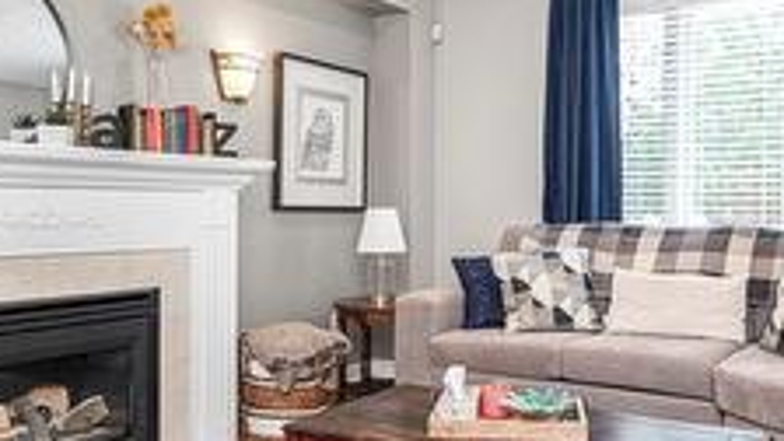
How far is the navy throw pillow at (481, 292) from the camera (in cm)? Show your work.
Endpoints: (474, 255), (485, 329)
Real size ≈ 35.1 cm
Size in the image = sqrt((485 - 474)^2 + (329 - 255)^2) = 75 px
Focal length ≈ 820 px
Depth = focal length * real size / size in the image = 820 * 35.1 / 75 = 383.8 cm
